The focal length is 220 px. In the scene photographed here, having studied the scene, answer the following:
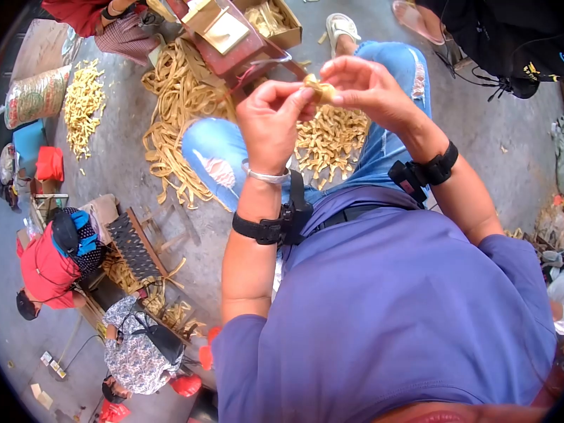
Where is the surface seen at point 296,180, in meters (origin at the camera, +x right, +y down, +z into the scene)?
(0.032, -0.066, 0.467)

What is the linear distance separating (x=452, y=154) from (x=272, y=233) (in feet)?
0.852

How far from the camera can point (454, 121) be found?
0.647 meters

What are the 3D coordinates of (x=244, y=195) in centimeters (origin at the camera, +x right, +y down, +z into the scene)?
(-4.4, -1.8, 25.4)

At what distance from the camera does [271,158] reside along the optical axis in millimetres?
222

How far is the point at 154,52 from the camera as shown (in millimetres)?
683

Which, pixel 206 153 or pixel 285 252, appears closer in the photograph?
pixel 206 153

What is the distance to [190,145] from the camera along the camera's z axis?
0.357m

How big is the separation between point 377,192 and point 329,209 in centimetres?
9.3

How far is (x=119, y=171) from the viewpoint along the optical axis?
1033mm

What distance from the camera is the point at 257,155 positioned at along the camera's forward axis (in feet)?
0.735

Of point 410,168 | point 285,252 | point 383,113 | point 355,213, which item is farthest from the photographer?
point 285,252

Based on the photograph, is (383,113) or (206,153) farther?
(206,153)

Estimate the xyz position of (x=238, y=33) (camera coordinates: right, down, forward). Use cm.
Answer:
(-9.1, -35.0, 31.3)

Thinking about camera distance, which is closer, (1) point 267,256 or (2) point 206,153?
(1) point 267,256

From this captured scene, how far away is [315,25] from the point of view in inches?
24.23

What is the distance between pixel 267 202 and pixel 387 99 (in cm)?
18.6

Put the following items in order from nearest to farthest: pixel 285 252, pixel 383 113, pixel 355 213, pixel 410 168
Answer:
1. pixel 383 113
2. pixel 410 168
3. pixel 355 213
4. pixel 285 252

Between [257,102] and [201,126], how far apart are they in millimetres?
203

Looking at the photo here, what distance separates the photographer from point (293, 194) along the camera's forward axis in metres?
0.419

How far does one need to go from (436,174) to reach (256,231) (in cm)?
25.0

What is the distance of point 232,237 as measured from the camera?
27.9 cm

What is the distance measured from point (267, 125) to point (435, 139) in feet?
0.683
